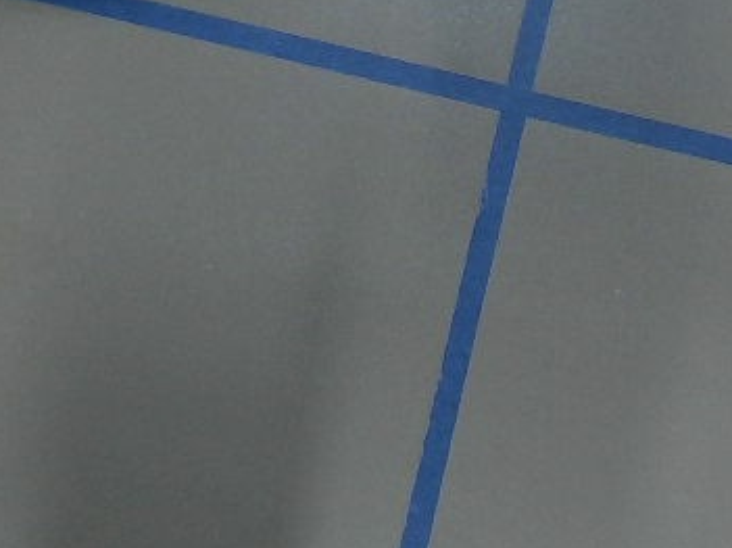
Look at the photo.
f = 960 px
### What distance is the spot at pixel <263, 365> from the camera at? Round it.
36cm.

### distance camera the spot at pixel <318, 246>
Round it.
37cm.

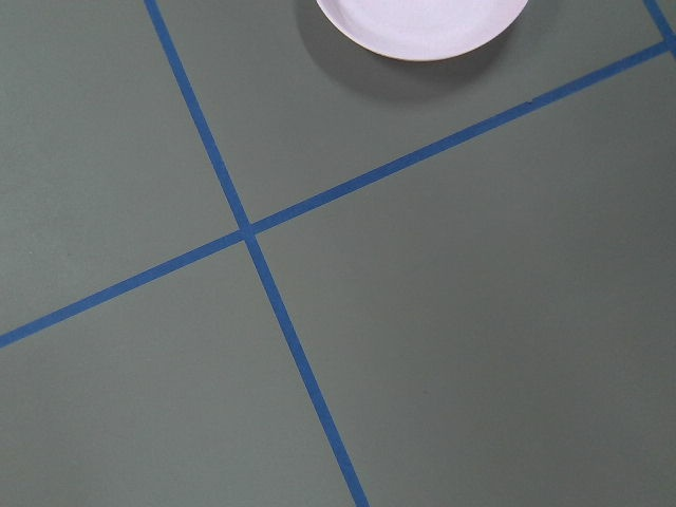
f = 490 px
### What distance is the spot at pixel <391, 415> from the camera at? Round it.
41cm.

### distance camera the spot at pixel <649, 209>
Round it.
41cm.

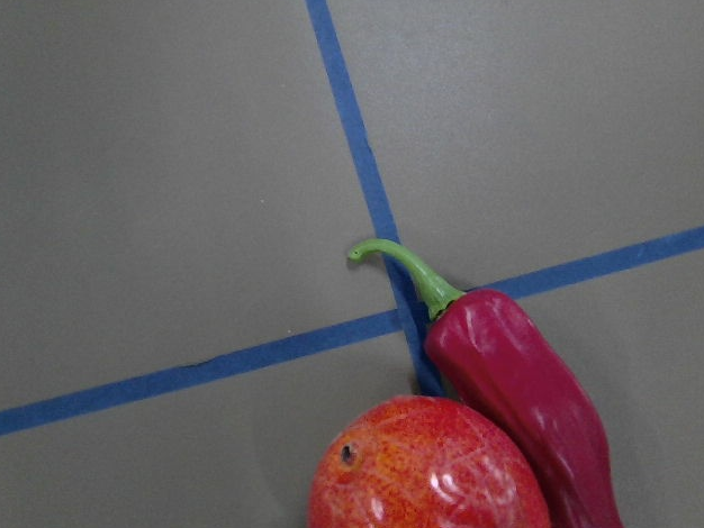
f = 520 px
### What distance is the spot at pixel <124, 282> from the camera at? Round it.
23cm.

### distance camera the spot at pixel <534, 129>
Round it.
25cm.

